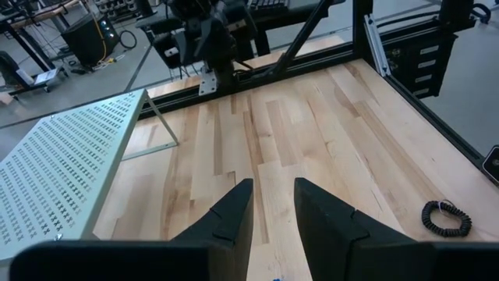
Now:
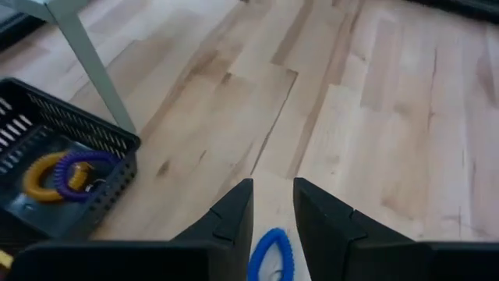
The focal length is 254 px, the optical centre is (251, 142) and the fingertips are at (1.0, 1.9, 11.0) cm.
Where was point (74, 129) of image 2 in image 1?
out of view
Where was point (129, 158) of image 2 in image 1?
out of view
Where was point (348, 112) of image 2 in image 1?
[277, 175]
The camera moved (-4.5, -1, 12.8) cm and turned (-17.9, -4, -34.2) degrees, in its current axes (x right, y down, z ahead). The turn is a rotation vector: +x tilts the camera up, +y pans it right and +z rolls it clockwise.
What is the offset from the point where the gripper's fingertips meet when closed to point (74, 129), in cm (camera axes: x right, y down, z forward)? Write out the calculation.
Match in image 1: out of view, so can't triangulate
Depth ≈ 24.7 cm
Right of the camera ≈ -17.5 cm
Down from the camera ≈ -1.3 cm
Offset = (right, down, depth) − fingertips = (-17.5, -1.3, 24.7) − (1.0, 1.9, 11.0) = (-18.5, -3.2, 13.7) cm
Is that point where the fingertips would close? no
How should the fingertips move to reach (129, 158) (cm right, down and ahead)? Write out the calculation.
Match in image 1: out of view, so can't triangulate
Depth ≈ 21.1 cm
Right of the camera = (x − centre x) × depth ÷ focal length = (129 − 251) × 21.1 ÷ 254 = -10.1 cm
Down from the camera = (y − centre y) × depth ÷ focal length = (158 − 142) × 21.1 ÷ 254 = 1.3 cm
Offset = (right, down, depth) − fingertips = (-10.1, 1.3, 21.1) − (1.0, 1.9, 11.0) = (-11.1, -0.6, 10.1) cm
Is that point where the fingertips would close? no
